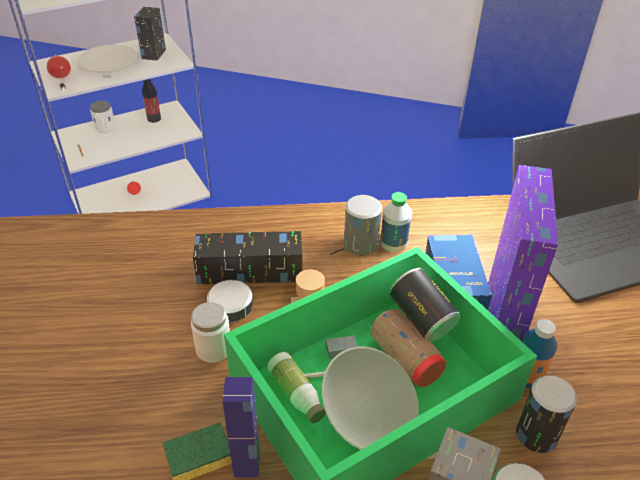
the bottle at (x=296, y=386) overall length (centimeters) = 13
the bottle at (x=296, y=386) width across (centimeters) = 4
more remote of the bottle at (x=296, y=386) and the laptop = laptop
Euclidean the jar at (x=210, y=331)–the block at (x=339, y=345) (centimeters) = 23
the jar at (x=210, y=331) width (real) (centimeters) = 6
